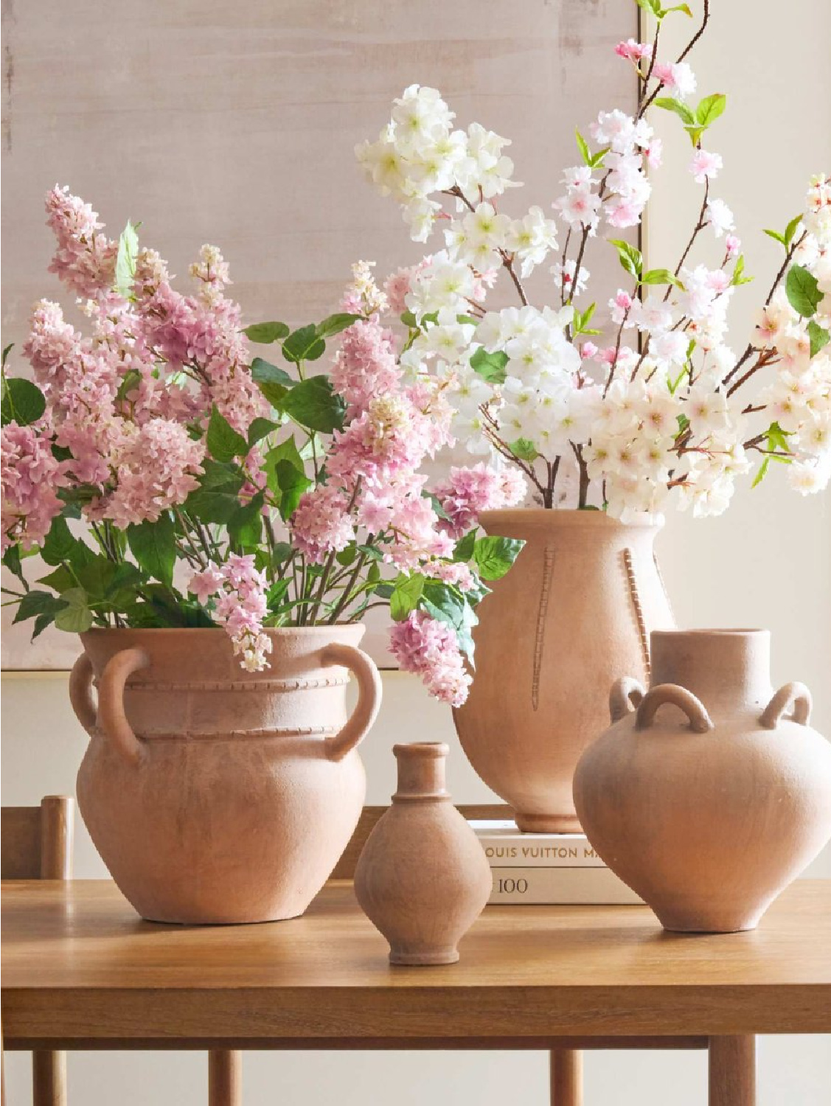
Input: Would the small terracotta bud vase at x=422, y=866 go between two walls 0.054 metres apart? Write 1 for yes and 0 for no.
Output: 0
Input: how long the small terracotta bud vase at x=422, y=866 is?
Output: Roughly 0.18 metres.
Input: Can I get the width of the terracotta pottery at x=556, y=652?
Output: Roughly 0.17 metres.
